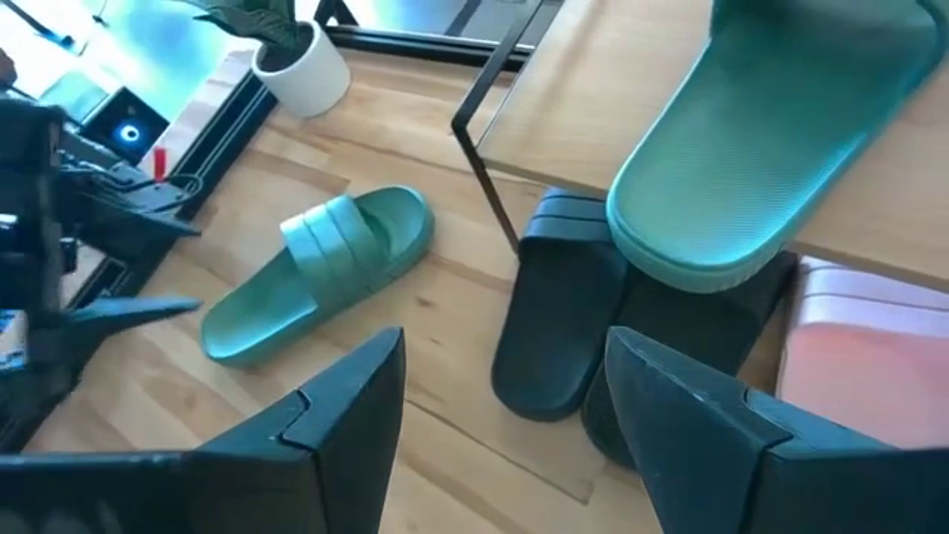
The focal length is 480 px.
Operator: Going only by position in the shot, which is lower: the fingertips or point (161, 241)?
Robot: the fingertips
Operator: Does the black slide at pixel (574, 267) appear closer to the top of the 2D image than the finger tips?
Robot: yes
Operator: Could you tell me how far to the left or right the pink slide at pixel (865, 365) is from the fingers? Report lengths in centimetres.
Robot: right: 23.1 centimetres
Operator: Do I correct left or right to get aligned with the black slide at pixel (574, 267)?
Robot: right
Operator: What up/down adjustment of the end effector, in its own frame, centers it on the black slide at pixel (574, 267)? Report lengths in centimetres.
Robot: down: 7.7 centimetres
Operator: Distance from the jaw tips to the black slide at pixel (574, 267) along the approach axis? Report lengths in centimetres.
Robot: 25.9 centimetres
